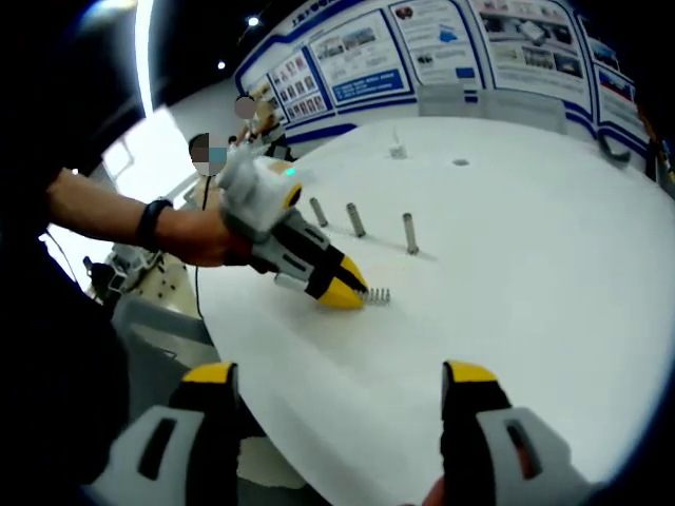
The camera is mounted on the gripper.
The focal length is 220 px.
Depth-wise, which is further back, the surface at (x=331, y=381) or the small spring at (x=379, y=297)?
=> small spring at (x=379, y=297)
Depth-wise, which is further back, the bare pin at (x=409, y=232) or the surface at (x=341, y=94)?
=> surface at (x=341, y=94)
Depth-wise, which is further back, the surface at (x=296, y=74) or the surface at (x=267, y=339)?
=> surface at (x=296, y=74)
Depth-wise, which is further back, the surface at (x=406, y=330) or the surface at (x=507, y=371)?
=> surface at (x=406, y=330)
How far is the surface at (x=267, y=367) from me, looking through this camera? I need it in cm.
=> 23.0
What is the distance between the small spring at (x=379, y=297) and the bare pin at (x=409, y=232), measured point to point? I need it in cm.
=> 8.8
